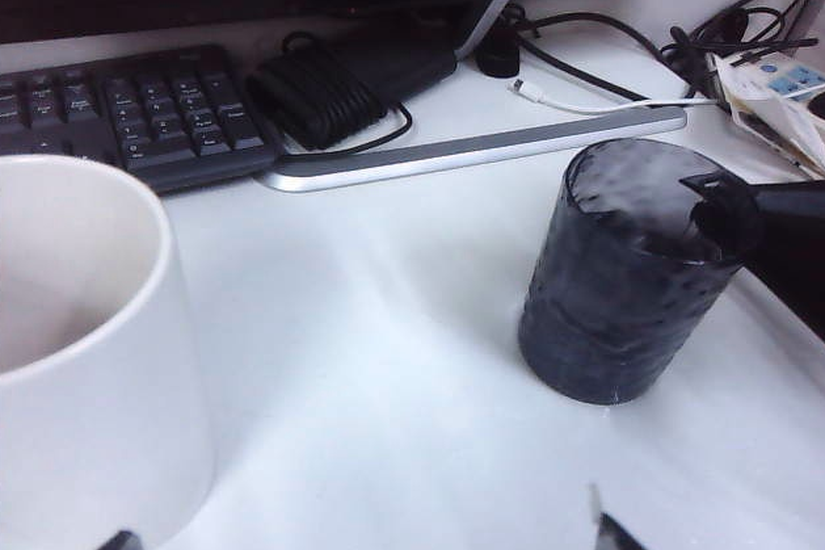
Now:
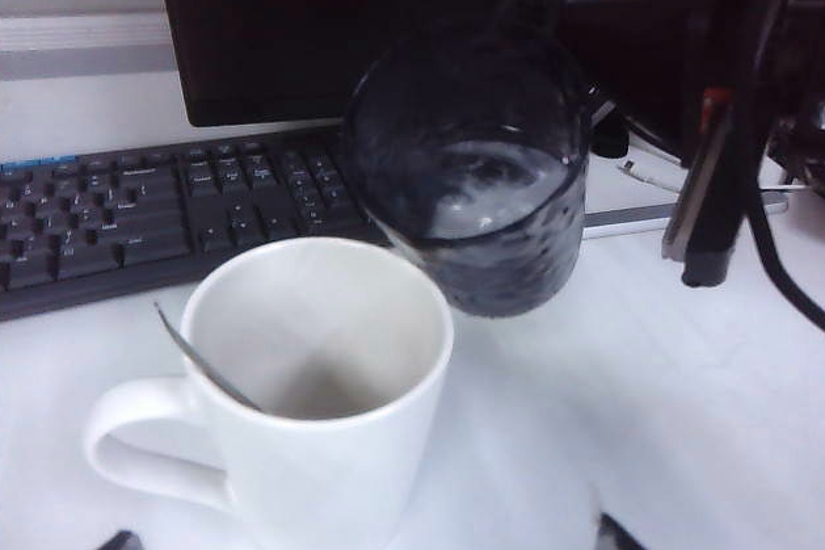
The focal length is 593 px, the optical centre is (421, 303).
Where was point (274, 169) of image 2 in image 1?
[97, 99]
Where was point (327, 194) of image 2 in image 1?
[155, 125]
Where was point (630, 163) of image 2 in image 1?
[519, 82]
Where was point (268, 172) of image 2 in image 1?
[88, 103]
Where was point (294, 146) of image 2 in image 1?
[124, 73]
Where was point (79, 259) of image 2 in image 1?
out of view
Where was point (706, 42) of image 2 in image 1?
out of view
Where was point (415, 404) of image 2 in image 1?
[91, 355]
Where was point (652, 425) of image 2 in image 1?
[510, 362]
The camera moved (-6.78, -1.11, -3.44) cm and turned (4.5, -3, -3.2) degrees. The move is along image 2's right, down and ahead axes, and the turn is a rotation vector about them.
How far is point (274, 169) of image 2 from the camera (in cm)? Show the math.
Same point in image 1: (97, 99)
Lens distortion: small
Without the rotation = (97, 99) rotated by (-4.5, 3, 3.2) degrees = (153, 138)
Disparity in x = 153 - 274 = -121 px
Pixels from centre = 153 - 421 = -268 px
Depth = (focal length * move right - pixels from centre * move ahead) / disparity = (593 * (-6.78) - (-268) * (-3.44)) / (-121) = (-4020.54 - 921.92) / (-121) = -4942.46 / (-121) = 40.8 cm
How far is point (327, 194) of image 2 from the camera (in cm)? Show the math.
Same point in image 1: (155, 125)
Lens distortion: small
Without the rotation = (155, 125) rotated by (-4.5, 3, 3.2) degrees = (205, 165)
Disparity in x = 205 - 327 = -122 px
Pixels from centre = 205 - 421 = -216 px
Depth = (focal length * move right - pixels from centre * move ahead) / disparity = (593 * (-6.78) - (-216) * (-3.44)) / (-122) = (-4020.54 - 743.04) / (-122) = -4763.58 / (-122) = 39.0 cm
